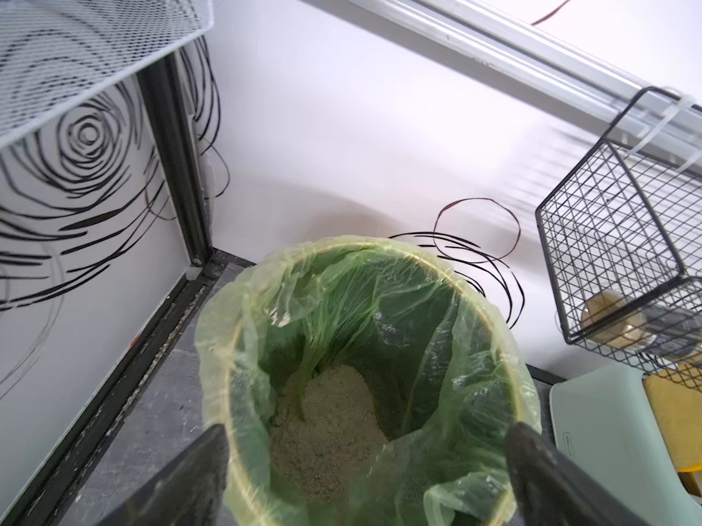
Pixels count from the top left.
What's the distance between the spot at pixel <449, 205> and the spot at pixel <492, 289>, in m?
0.179 m.
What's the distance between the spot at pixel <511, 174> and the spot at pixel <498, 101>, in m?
0.086 m.
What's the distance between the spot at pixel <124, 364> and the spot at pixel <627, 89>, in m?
0.645 m.
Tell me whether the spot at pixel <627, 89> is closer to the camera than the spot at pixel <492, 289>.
Yes.
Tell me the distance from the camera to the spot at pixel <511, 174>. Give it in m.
0.342 m.
